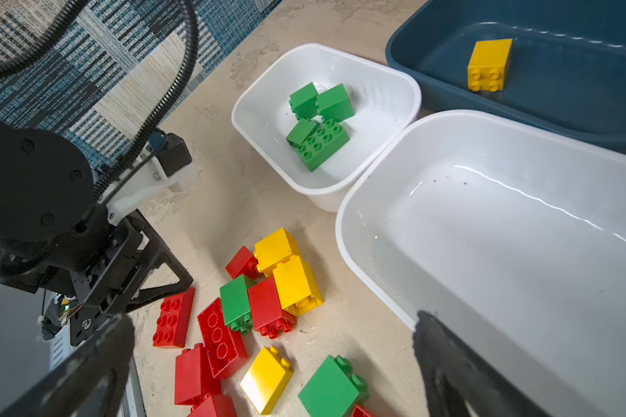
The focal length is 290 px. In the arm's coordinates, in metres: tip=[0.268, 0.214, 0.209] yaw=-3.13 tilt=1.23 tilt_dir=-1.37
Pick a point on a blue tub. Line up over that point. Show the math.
Blue tub: at (597, 25)
Spot straight below the gripper: (387, 394)
Gap right in the picture: about 0.270 m
Gap up in the picture: about 0.253 m
Picture right, in the arm's axes = (cos(yaw), sin(yaw)) = (cos(-3.13), sin(-3.13)) = (-1.000, -0.012)
Picture up, in the arm's axes = (-sin(yaw), cos(yaw)) = (0.012, -1.000)
Move = gap right * picture right + gap up * picture up = 0.270 * (-1.000, -0.012) + 0.253 * (0.012, -1.000) = (-0.267, -0.256) m
Goal = tip + move = (0.268, 0.214) + (-0.267, -0.256) = (0.001, -0.042) m
Length of the move = sqrt((-0.267)^2 + (-0.256)^2) = 0.370 m
Lined up to begin with (within 0.02 m)? 0.370 >= 0.02, so no
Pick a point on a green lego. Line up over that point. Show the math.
Green lego: at (329, 137)
Spot straight below the gripper: (387, 394)
Gap right in the picture: about -0.003 m
Gap up in the picture: about 0.248 m
Picture right, in the arm's axes = (cos(yaw), sin(yaw)) = (cos(-3.13), sin(-3.13)) = (-1.000, -0.012)
Picture up, in the arm's axes = (-sin(yaw), cos(yaw)) = (0.012, -1.000)
Move = gap right * picture right + gap up * picture up = -0.003 * (-1.000, -0.012) + 0.248 * (0.012, -1.000) = (0.006, -0.248) m
Goal = tip + move = (0.268, 0.214) + (0.006, -0.248) = (0.274, -0.034) m
Length of the move = sqrt(0.006^2 + (-0.248)^2) = 0.248 m
Lined up to begin with (within 0.02 m)? 0.248 >= 0.02, so no
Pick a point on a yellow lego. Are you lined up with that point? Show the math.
Yellow lego: at (491, 51)
Spot straight below the gripper: (387, 394)
Gap right in the picture: about 0.185 m
Gap up in the picture: about 0.263 m
Picture right, in the arm's axes = (cos(yaw), sin(yaw)) = (cos(-3.13), sin(-3.13)) = (-1.000, -0.012)
Picture up, in the arm's axes = (-sin(yaw), cos(yaw)) = (0.012, -1.000)
Move = gap right * picture right + gap up * picture up = 0.185 * (-1.000, -0.012) + 0.263 * (0.012, -1.000) = (-0.182, -0.265) m
Goal = tip + move = (0.268, 0.214) + (-0.182, -0.265) = (0.086, -0.051) m
Length of the move = sqrt((-0.182)^2 + (-0.265)^2) = 0.321 m
Lined up (within 0.02 m)? 0.321 >= 0.02, so no
